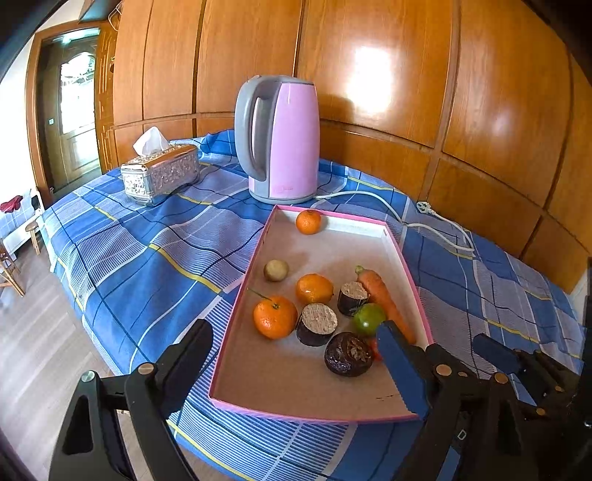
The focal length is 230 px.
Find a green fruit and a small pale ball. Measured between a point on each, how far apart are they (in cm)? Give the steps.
Green fruit: pixel (367, 318), depth ≈ 19.7 cm
Small pale ball: pixel (276, 269), depth ≈ 24.8 cm
Offset in the image plane ≈ 9.7 cm
Depth offset = 24.8 - 19.7 = 5.1 cm
Straight-line distance = √(offset in the image plane² + depth offset²) = √(9.7² + 5.1²) = 11.0 cm
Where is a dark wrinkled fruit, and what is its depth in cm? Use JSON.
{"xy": [348, 353], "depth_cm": 17.1}
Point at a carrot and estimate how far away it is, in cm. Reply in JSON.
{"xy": [381, 296], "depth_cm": 22.2}
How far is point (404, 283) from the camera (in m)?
0.254
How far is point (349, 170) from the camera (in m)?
0.519
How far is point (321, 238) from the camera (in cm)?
33.8
